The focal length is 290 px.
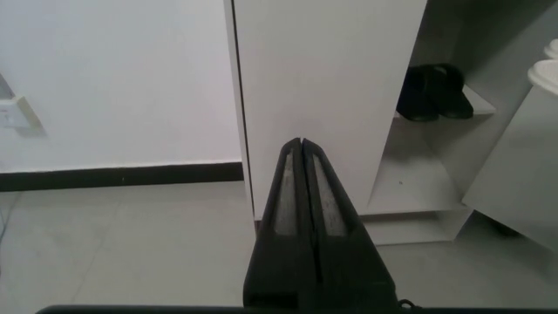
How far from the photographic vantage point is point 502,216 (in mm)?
517

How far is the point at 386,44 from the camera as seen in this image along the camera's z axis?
0.34 metres

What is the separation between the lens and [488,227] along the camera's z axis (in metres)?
0.69

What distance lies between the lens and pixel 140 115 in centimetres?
65.5

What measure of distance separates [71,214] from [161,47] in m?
0.48

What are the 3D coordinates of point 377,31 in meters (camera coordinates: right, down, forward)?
(0.114, -0.149, 0.328)

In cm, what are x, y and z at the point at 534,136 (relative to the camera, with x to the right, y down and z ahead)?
(38.5, -3.7, 42.5)

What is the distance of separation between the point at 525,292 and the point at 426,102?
17.71 inches

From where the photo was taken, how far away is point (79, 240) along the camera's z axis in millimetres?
660

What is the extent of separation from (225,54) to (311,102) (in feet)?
0.93

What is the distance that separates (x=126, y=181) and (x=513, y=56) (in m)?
0.87

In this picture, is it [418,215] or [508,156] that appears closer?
[508,156]

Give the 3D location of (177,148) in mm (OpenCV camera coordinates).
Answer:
(-254, -32, 723)

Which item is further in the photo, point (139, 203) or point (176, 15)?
point (139, 203)

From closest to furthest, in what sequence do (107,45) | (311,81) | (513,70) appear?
(311,81) < (513,70) < (107,45)

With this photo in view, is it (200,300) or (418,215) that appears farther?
(418,215)

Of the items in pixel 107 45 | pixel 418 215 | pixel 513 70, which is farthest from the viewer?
pixel 418 215

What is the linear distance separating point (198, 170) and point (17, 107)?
0.40 m

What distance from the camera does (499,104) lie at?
1.578ft

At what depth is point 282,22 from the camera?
0.31 metres

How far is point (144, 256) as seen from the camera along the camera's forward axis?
62.7cm

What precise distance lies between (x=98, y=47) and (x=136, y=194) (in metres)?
0.37

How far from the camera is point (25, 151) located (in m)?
0.70
